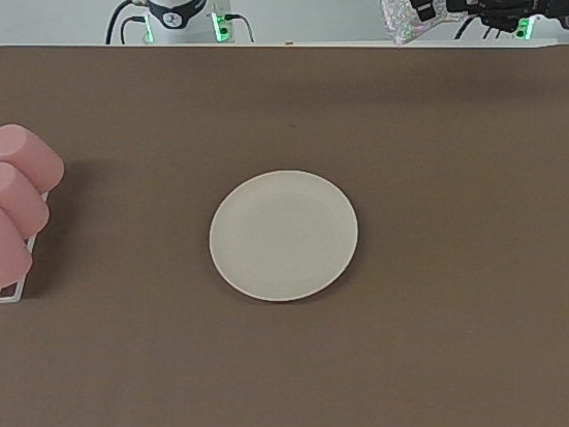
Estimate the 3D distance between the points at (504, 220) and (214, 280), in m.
0.463
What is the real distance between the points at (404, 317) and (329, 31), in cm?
131.1
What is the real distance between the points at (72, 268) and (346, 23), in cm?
127.0
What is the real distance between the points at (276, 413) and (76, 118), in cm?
64.6
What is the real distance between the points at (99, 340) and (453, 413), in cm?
50.4
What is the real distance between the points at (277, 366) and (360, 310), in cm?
14.2
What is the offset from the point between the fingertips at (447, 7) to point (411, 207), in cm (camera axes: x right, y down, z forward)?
-3.7, 27.7, 19.6
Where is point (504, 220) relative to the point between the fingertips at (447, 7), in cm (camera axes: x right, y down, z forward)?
11.2, 29.7, 18.1
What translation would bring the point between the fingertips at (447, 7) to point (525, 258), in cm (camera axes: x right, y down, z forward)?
13.7, 35.4, 14.6
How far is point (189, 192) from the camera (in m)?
1.045
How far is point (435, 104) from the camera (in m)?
1.167
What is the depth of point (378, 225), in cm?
101.4
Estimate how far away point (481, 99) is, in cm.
117.7
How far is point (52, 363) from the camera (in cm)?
87.7
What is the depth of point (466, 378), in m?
0.877
